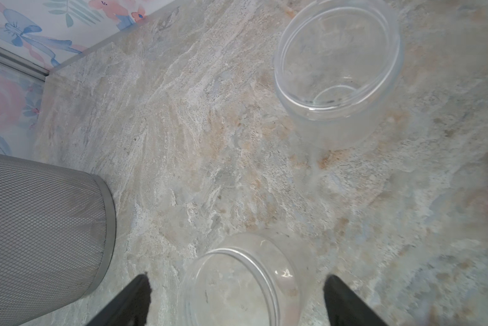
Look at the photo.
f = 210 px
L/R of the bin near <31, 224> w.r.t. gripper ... left
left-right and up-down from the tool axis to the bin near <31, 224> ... left 262 mm and down 94 mm
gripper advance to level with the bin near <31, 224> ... 142 mm
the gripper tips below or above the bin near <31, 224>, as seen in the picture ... below
